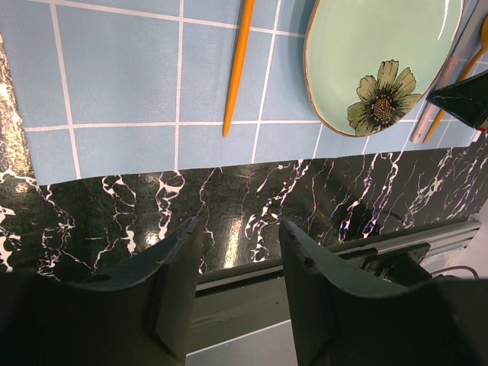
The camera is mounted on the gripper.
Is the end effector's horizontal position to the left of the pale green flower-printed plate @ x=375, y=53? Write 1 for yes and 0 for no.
1
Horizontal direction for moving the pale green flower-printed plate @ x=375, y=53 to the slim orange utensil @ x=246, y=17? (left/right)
left
